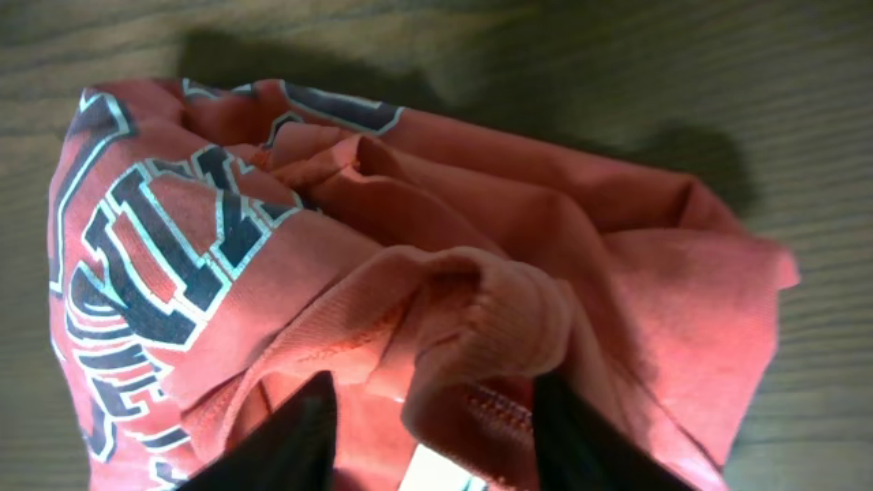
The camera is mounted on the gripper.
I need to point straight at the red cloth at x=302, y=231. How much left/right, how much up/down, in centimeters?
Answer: Left by 3.1 cm, up by 3.0 cm
